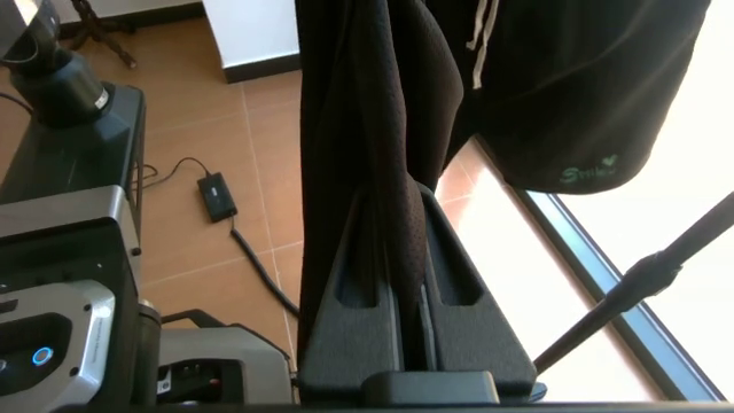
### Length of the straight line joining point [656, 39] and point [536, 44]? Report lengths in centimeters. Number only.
13.3

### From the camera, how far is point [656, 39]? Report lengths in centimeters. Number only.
43.4

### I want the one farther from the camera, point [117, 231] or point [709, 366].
point [709, 366]

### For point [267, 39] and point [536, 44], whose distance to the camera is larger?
point [267, 39]

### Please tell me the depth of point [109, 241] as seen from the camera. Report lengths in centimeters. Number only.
41.4

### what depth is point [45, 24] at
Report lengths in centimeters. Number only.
41.1

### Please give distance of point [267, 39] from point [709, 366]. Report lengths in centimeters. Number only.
216.5

